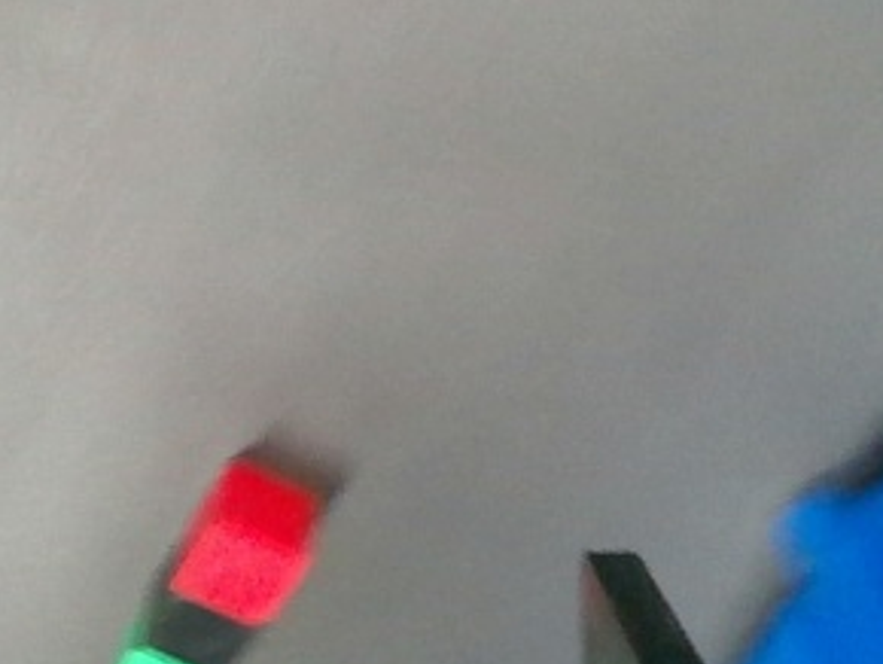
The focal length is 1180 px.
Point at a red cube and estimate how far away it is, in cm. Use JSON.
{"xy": [251, 543], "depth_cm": 39.3}
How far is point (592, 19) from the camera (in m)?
0.35
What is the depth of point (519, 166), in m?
0.37
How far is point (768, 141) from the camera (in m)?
0.36
